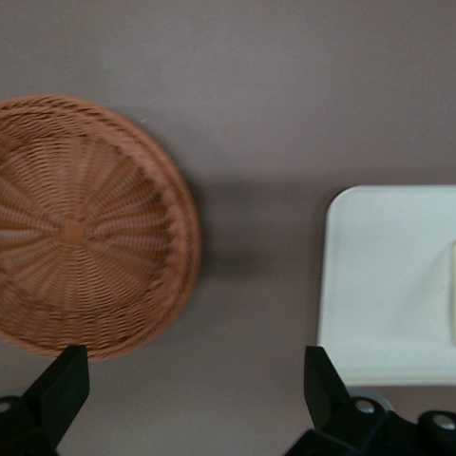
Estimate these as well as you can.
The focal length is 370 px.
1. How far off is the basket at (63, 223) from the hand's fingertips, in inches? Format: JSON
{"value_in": 12.7}
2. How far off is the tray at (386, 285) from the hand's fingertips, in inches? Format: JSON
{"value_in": 14.3}
